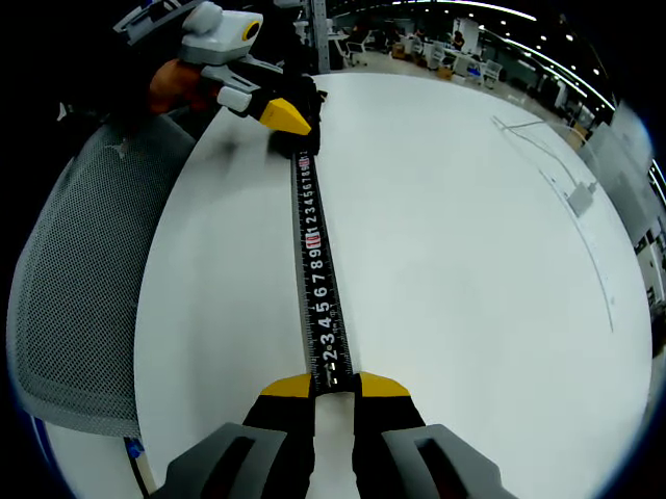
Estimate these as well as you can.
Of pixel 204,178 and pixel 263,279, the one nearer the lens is pixel 263,279.
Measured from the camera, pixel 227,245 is 0.170m away.
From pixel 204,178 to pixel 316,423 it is 0.272m.
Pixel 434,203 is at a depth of 0.175m.
